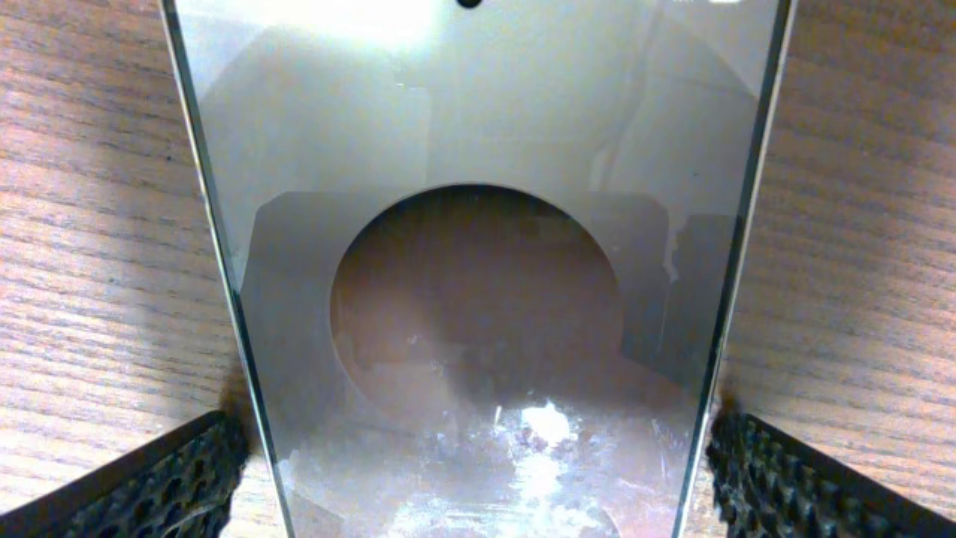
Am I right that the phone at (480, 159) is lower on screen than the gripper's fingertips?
no
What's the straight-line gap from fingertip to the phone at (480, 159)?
2.2 in
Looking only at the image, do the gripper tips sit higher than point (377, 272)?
no
